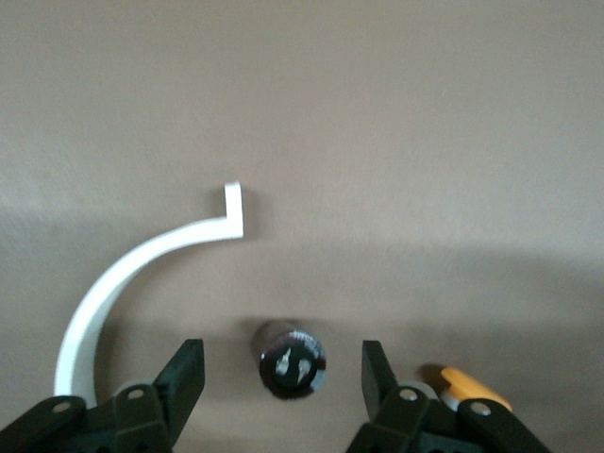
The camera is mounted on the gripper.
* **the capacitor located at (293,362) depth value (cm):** 15.2
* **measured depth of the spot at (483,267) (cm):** 21.4
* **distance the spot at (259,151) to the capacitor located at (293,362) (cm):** 10.9
